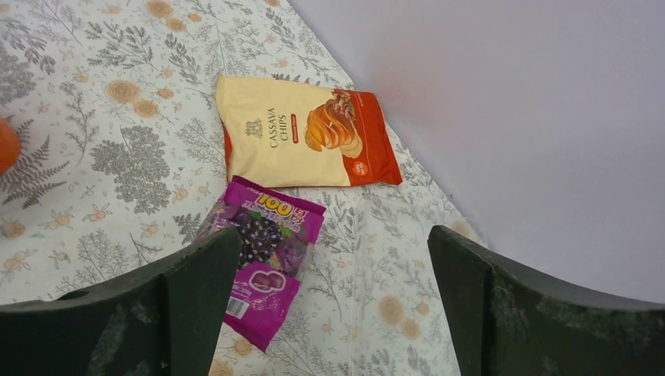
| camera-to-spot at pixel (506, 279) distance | 0.09 m |
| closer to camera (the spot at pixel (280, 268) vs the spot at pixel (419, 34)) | The spot at pixel (280, 268) |
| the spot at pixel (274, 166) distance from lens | 0.50 m |
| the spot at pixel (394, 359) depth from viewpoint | 0.46 m |
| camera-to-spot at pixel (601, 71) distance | 0.39 m |
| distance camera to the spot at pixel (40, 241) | 0.37 m |
